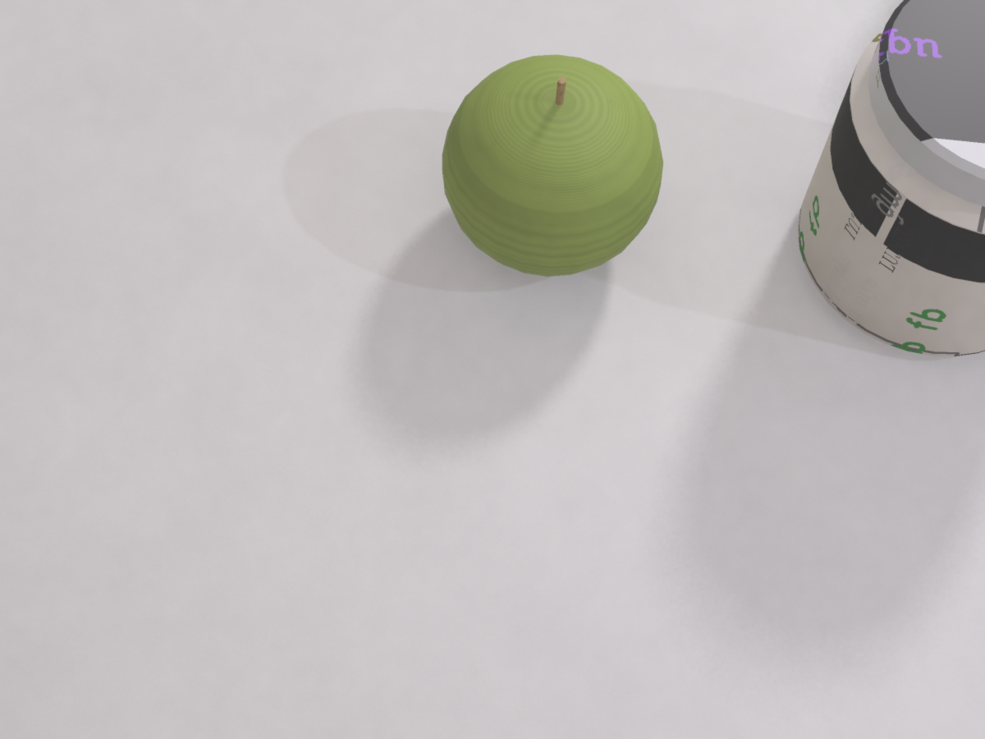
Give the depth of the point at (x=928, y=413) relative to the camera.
~45.5 cm
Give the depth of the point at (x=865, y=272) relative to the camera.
~43.9 cm
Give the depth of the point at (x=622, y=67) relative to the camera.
~51.8 cm
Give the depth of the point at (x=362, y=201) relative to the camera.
~48.7 cm
